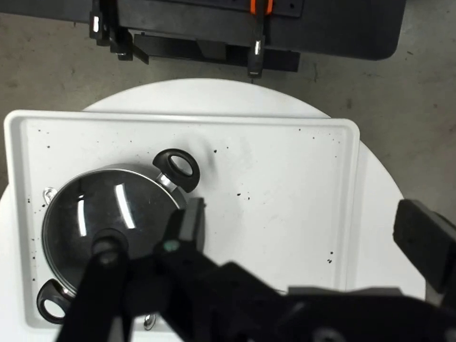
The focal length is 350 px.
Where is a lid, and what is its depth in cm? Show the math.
Pixel: (112, 202)
Edges: (44, 250), (165, 189)
Apparent size = sqrt((165 - 44)^2 + (250 - 189)^2) = 136 px
Real size ≈ 21.9 cm
Distance from the camera = focal length * real size / apparent size = 350 * 21.9 / 136 = 56.4 cm
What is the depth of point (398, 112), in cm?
140.1
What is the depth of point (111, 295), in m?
0.09
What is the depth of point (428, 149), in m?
1.43
